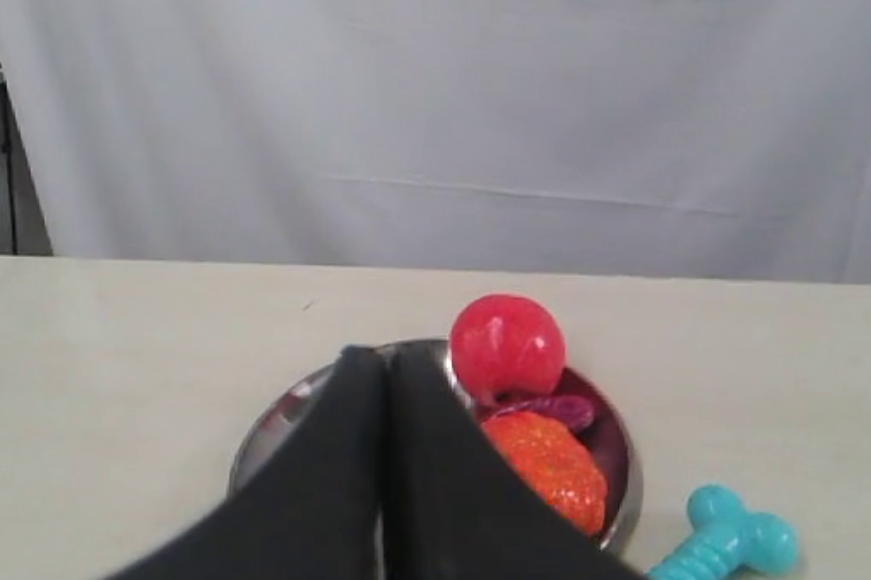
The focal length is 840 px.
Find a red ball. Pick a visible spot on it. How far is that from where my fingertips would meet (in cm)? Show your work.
Where the fingertips would meet: at (378, 432), depth ≈ 12.0 cm
Red ball: at (509, 349), depth ≈ 57.5 cm
Ahead = object depth − fingertip depth = 57.5 − 12.0 = 45.5 cm
Right of the fingertips ≈ 9.5 cm
Down from the fingertips ≈ 7.1 cm
Distance = √(ahead² + right² + down²) = √(45.5² + 9.5² + 7.1²) = 47.0 cm
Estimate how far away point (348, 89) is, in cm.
120.1
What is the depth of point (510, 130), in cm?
116.5
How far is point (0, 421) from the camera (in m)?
0.702
